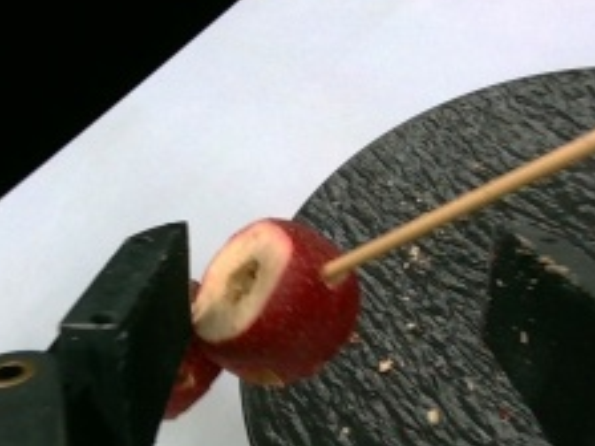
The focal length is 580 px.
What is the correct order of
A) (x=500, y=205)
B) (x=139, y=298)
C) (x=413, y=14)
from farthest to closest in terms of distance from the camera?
1. (x=413, y=14)
2. (x=500, y=205)
3. (x=139, y=298)

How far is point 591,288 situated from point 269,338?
4.7 centimetres

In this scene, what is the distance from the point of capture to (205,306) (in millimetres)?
100

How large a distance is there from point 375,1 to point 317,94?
0.329 feet

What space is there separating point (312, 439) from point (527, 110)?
0.513 ft

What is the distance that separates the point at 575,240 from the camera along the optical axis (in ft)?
0.65

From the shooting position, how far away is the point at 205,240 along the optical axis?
12.40 inches

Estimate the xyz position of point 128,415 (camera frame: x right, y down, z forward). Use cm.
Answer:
(-2.1, 2.4, 7.0)

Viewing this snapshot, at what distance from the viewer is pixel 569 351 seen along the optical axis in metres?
0.08

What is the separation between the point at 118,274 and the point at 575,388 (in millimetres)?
65

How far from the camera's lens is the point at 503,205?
8.71 inches

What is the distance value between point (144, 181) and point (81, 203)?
0.06m

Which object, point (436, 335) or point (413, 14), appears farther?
point (413, 14)

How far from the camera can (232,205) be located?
325 mm

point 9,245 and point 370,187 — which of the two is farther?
point 9,245

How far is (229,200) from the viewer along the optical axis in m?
0.33

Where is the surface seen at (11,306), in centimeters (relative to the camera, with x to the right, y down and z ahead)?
(-18.1, 5.3, 36.4)

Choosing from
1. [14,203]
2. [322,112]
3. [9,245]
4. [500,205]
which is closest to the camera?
[500,205]

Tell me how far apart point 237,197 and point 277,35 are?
0.18 m

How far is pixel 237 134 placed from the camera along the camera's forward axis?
14.83 inches

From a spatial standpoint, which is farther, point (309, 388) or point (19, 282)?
point (19, 282)

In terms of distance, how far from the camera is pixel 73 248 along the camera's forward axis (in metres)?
0.38

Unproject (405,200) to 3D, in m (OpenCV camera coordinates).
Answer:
(0.045, -0.009, 0.244)
